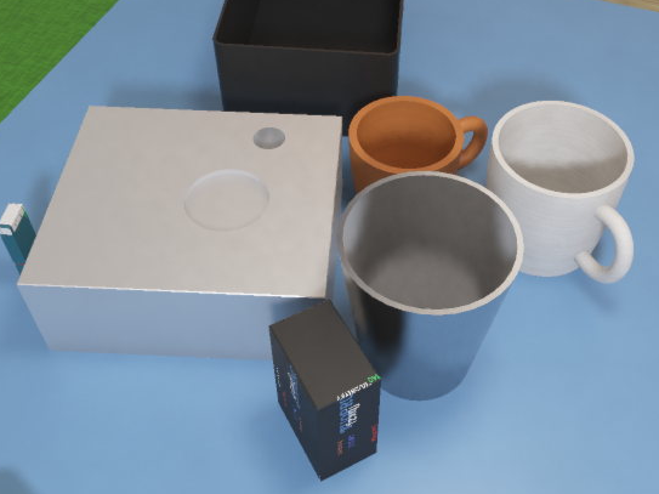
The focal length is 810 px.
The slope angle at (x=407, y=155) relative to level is 80 degrees.
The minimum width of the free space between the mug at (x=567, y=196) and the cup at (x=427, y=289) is 41 mm.
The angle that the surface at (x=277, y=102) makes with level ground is 90 degrees.
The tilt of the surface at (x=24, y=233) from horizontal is 90 degrees.
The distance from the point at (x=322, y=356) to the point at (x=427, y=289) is 116 mm.
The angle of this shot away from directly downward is 39 degrees.
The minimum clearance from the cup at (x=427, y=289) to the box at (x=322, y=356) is 9 mm.
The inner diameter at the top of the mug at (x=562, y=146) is 76 mm.
